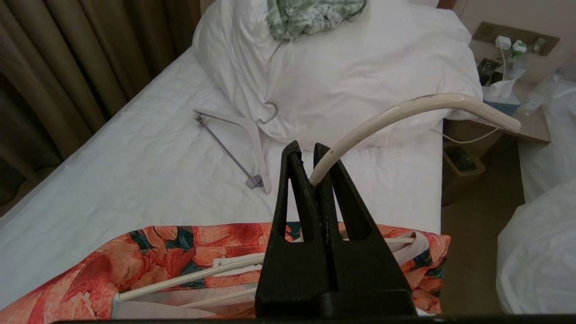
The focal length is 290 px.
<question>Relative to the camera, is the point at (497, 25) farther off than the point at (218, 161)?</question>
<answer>Yes.</answer>
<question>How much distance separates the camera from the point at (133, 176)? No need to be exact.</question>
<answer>3 feet.</answer>
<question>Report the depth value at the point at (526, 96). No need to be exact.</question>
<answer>4 feet.</answer>
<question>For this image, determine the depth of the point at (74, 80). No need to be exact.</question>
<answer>5 feet.</answer>
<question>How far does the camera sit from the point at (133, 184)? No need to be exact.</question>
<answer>3 feet.</answer>
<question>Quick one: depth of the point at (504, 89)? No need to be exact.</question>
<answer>4 feet.</answer>
